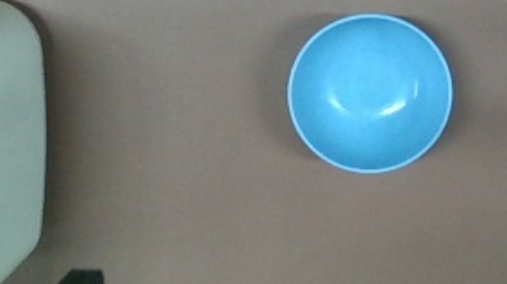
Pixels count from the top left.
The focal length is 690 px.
| width across the blue bowl at <370, 81> (inches) | 5.4 |
| depth to the blue bowl at <370, 81> (inches) | 24.4 |
